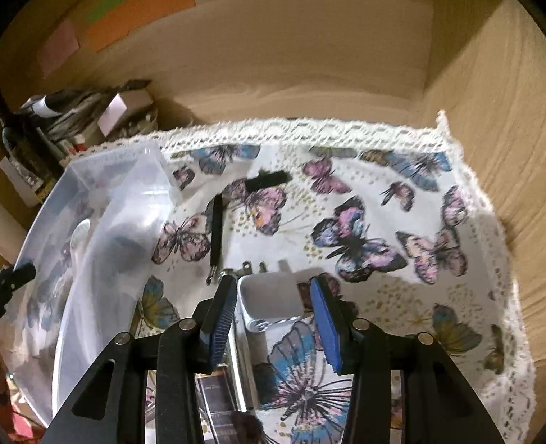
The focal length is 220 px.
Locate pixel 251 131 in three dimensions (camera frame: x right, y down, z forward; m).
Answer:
(-0.026, -0.111, 0.259)

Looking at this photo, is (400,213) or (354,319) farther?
(400,213)

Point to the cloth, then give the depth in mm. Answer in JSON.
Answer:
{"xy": [422, 249], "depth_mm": 160}

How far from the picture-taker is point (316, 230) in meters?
0.186

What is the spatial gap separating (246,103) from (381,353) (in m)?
0.343

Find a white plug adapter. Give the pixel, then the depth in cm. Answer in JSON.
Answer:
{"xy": [271, 296], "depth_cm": 11.9}

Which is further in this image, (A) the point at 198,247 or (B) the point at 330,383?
(A) the point at 198,247

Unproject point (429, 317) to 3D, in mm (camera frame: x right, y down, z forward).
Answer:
(119, 71, 126)

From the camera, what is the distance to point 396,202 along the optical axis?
19.0cm

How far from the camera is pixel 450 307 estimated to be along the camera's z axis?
12.6cm

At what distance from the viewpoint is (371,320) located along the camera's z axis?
0.135 m

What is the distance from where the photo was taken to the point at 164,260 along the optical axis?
18.2 centimetres

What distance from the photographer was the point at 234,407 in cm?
10.4

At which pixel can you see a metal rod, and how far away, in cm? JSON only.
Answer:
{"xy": [241, 357], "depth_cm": 12.7}

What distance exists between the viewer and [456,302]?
0.126 meters

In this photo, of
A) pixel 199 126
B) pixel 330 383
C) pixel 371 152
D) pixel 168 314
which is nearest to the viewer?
pixel 330 383

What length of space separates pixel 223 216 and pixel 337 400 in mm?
178

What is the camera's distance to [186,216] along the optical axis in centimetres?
20.8

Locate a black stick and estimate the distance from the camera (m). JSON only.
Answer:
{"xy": [216, 235], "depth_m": 0.193}

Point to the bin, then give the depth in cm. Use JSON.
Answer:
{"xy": [109, 242], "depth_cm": 20.0}

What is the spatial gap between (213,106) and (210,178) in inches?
6.16

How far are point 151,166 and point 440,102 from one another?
343 mm

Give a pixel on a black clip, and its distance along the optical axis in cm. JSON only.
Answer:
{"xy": [267, 180], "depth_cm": 22.4}
